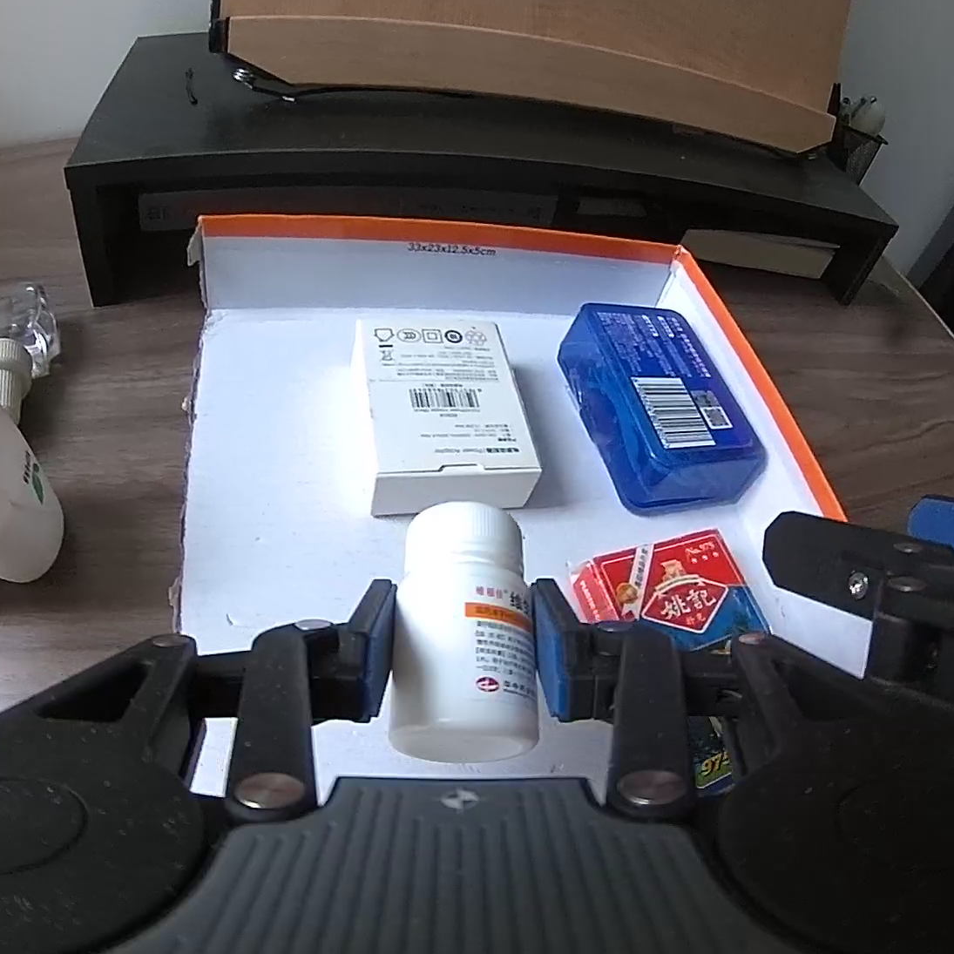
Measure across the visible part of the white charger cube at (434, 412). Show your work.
True size: about 5.7 cm
Endpoints: (370, 420), (521, 402)
Size in the image = sqrt((521 - 370)^2 + (420 - 402)^2) = 152 px
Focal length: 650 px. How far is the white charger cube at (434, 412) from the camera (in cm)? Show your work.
Depth = focal length * true size / size in the image = 650 * 5.7 / 152 = 24.4 cm
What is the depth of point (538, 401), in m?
0.28
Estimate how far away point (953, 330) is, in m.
0.71
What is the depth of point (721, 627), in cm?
20.5
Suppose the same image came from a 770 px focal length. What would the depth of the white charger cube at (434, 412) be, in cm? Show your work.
Depth = focal length * true size / size in the image = 770 * 5.7 / 152 = 28.9 cm
